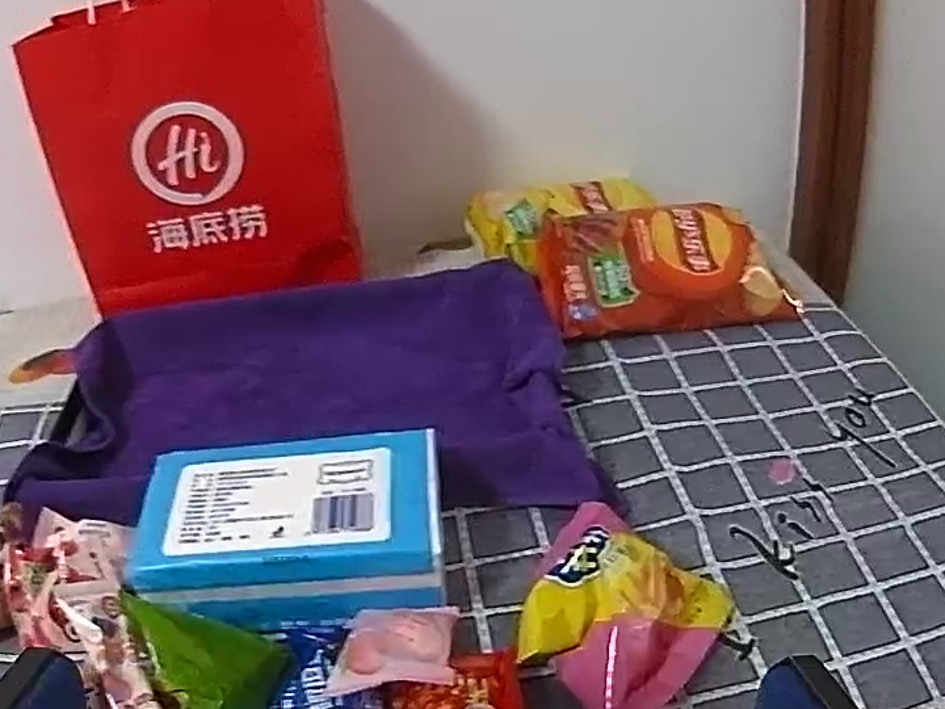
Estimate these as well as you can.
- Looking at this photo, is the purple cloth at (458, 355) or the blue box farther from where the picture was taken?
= purple cloth
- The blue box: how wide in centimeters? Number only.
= 9.6
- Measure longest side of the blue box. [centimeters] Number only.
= 15.5
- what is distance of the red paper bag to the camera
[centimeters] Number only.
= 53.7
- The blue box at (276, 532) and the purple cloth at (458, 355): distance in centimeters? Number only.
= 23.9
